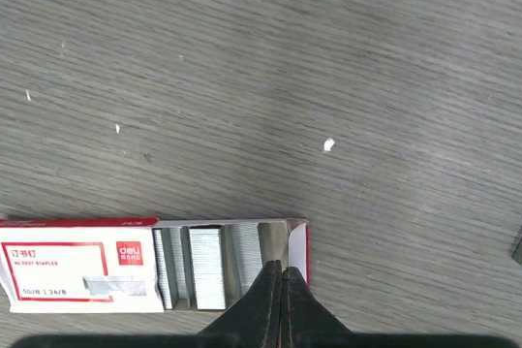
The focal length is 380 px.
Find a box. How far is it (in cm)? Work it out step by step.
Pixel: (119, 265)
Edges: (145, 217), (147, 311)
Apparent size = sqrt((147 - 145)^2 + (311 - 217)^2) = 94 px
Physical size ≈ 3.9 cm
Depth = focal length * physical size / apparent size = 380 * 3.9 / 94 = 15.8 cm
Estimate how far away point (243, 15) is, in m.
0.129
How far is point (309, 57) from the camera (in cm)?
13.3
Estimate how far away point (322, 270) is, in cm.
16.0
